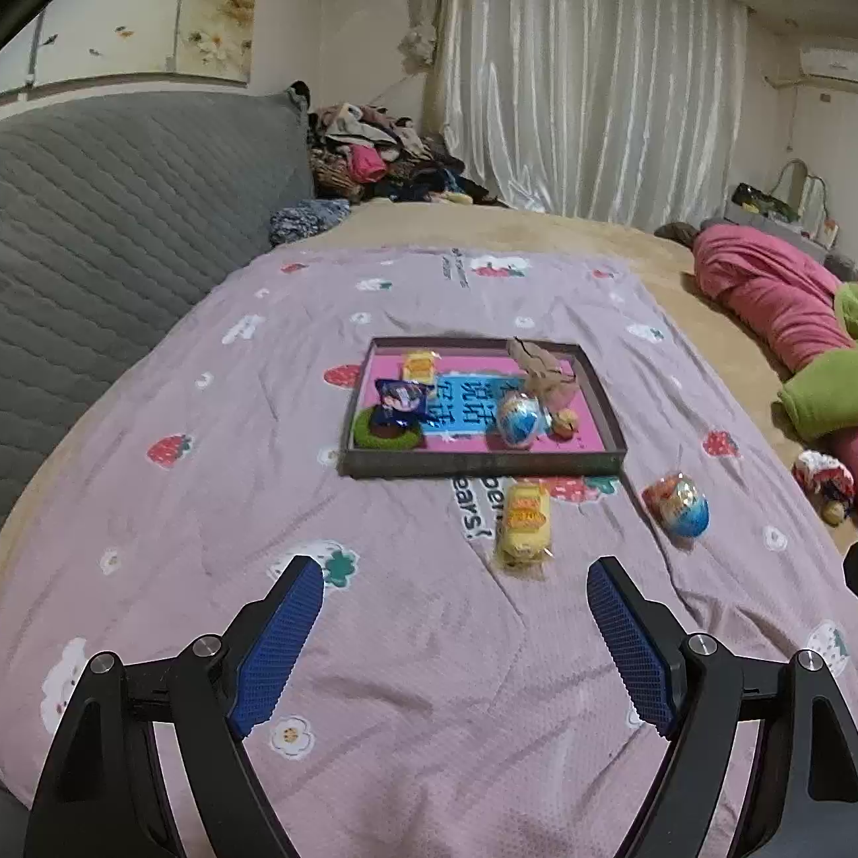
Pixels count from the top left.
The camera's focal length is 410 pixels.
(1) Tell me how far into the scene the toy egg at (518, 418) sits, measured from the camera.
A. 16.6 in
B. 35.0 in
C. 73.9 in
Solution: A
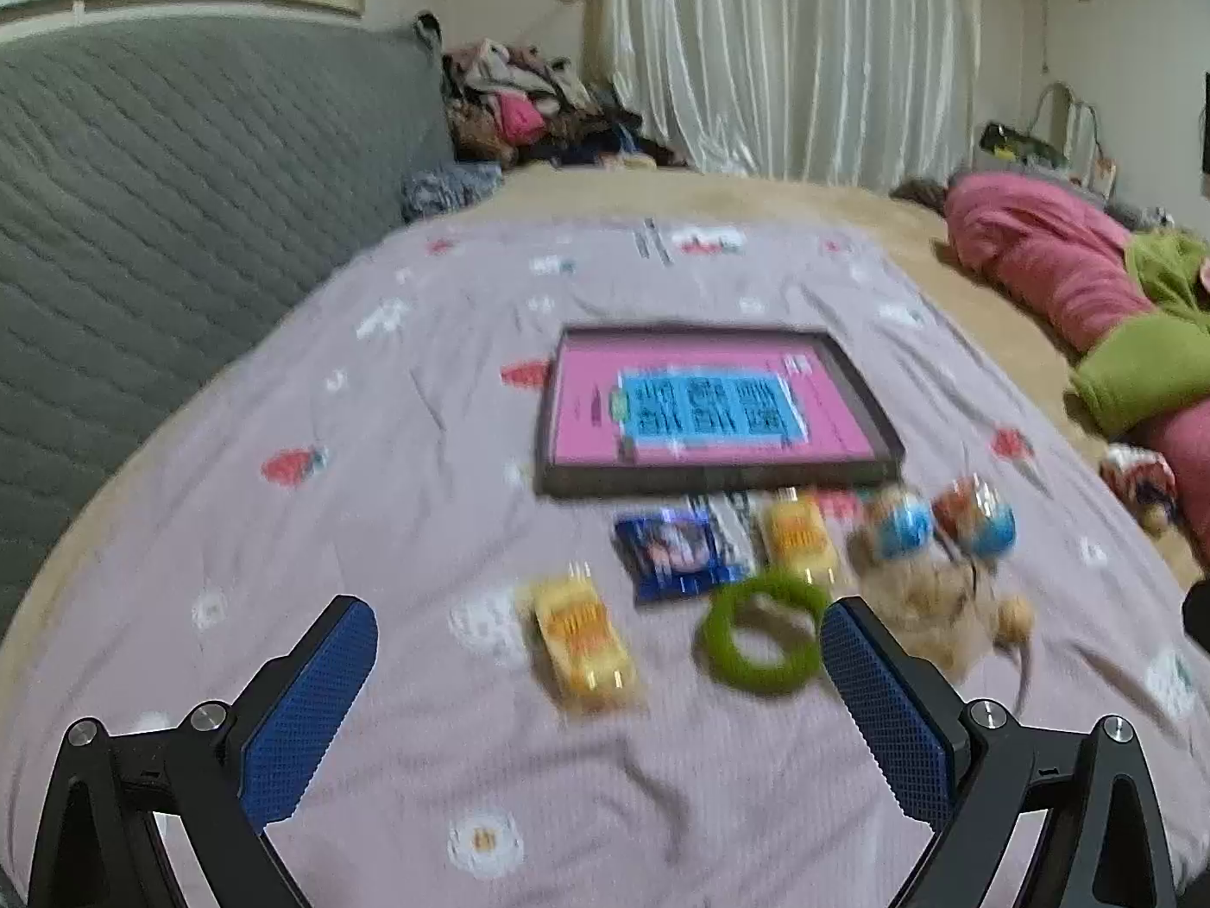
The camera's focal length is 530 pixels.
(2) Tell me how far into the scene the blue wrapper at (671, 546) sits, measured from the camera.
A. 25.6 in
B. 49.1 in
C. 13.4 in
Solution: C
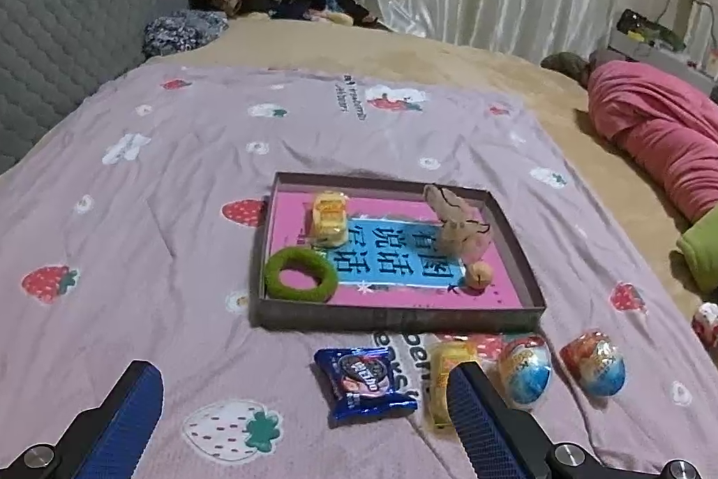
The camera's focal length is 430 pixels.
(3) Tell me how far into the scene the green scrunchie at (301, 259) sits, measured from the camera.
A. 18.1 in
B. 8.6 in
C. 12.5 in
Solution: A
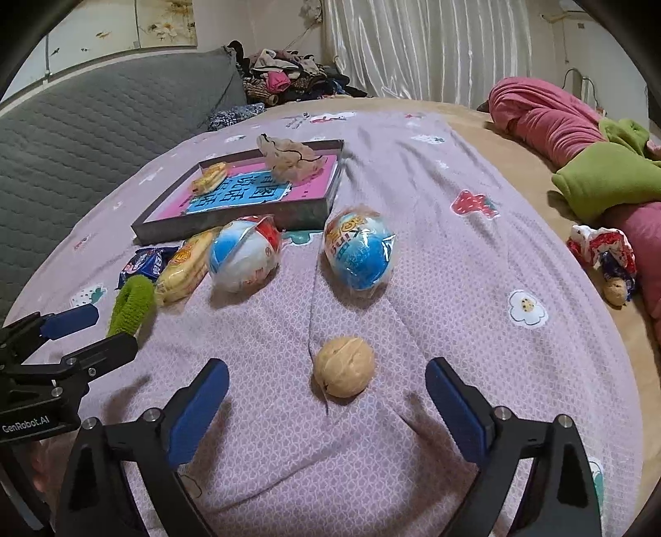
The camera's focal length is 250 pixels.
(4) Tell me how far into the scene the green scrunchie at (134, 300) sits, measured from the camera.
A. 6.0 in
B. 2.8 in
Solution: A
